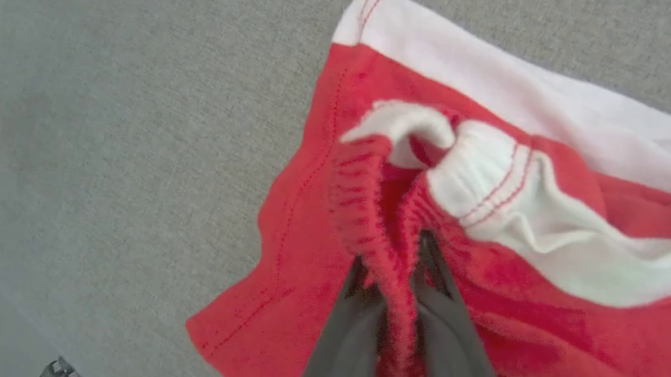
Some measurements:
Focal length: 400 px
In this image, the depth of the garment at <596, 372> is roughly 10.5 cm.
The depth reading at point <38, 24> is 26.7 cm.
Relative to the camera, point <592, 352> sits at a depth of 10.9 cm.
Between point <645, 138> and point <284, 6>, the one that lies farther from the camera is point <284, 6>.
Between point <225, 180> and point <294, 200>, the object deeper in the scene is point <225, 180>.
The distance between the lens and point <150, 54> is 22.1 cm.
